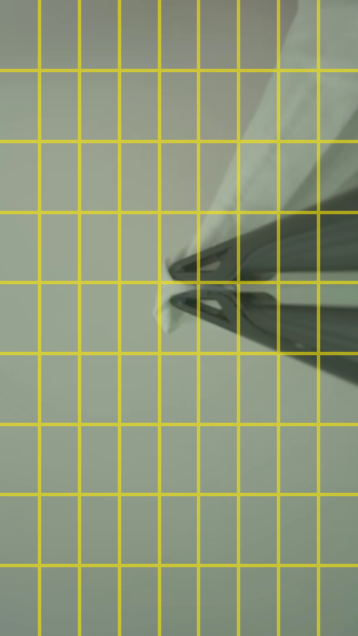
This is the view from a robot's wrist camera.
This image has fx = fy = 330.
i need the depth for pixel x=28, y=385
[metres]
~0.387 metres
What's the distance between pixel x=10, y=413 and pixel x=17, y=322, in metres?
~0.105 metres
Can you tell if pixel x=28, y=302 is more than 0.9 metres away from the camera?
No
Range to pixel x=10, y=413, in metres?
~0.382 metres
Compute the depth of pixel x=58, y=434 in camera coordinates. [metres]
~0.388 metres
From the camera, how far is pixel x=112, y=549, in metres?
~0.381 metres
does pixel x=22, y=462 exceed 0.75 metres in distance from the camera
No
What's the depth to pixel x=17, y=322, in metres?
~0.396 metres
